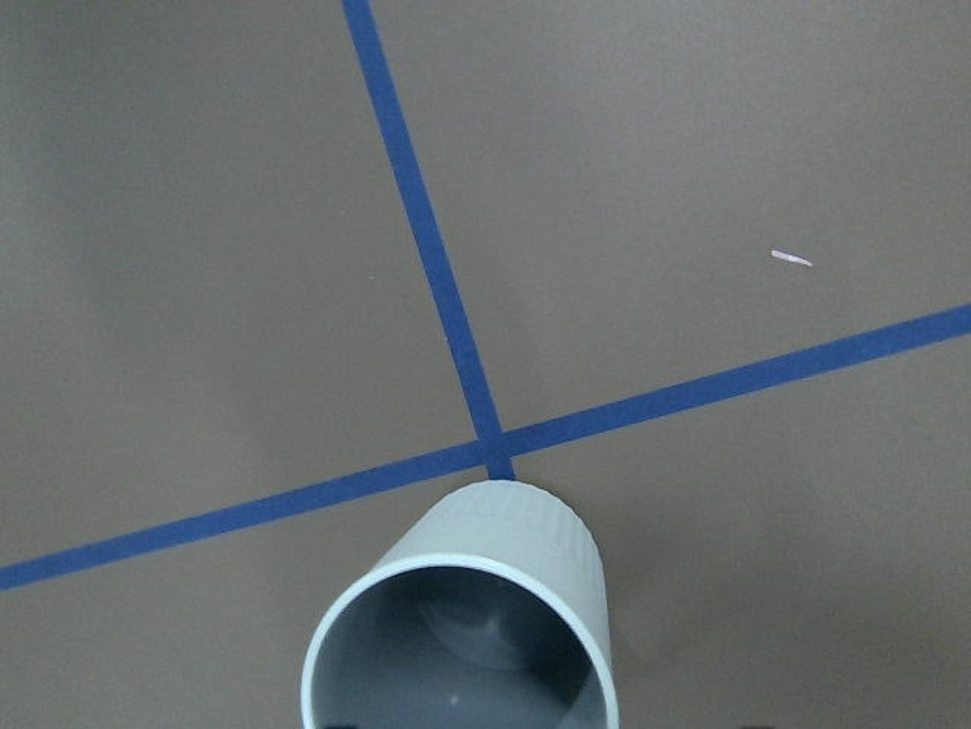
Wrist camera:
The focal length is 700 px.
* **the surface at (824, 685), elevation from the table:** 0.0 cm
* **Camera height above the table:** 26.4 cm
